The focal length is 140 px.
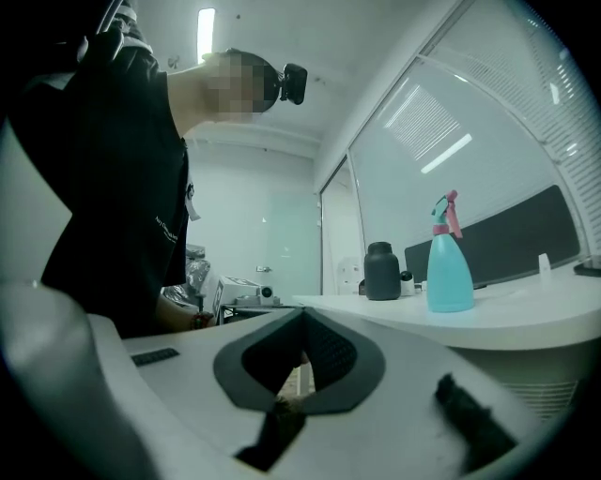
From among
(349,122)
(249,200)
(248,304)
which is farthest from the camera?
(249,200)

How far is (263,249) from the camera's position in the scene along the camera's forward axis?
1.870m

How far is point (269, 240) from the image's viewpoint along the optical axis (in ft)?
6.325

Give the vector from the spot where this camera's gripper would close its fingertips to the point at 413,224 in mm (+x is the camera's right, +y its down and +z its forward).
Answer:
(672, -136, 614)

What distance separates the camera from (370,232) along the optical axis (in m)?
1.074

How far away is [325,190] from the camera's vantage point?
7.284 ft

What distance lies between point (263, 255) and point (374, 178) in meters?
1.556

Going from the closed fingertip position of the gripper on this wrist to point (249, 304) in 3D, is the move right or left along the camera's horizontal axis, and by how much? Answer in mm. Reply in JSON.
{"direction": "left", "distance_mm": 71}

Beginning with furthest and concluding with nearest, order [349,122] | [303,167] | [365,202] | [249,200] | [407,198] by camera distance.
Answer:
1. [303,167]
2. [249,200]
3. [349,122]
4. [365,202]
5. [407,198]

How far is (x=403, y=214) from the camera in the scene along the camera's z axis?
800 mm

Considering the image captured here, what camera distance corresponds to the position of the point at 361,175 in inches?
49.54

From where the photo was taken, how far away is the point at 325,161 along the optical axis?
213.6 cm

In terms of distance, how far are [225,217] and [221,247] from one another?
1.390 feet

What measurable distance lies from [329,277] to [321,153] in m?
2.128

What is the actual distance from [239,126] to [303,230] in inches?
91.12

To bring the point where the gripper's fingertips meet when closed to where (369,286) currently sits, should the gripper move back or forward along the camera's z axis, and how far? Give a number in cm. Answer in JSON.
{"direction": "forward", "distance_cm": 37.3}

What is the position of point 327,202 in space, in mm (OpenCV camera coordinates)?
(385, -551, 2142)

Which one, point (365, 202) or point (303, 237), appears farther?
point (303, 237)

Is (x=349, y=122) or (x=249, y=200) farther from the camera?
(x=249, y=200)

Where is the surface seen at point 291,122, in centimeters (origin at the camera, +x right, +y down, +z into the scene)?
(-20.1, -215.7, 219.2)

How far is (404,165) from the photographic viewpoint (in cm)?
79.3

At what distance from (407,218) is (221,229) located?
2.051m

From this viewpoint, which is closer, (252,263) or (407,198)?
(407,198)

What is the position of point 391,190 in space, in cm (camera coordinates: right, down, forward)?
(64.4, -34.7, 90.5)

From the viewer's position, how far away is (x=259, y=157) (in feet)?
7.655

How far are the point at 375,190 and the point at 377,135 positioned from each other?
0.560 metres

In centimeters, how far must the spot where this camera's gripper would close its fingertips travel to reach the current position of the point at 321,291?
185.6
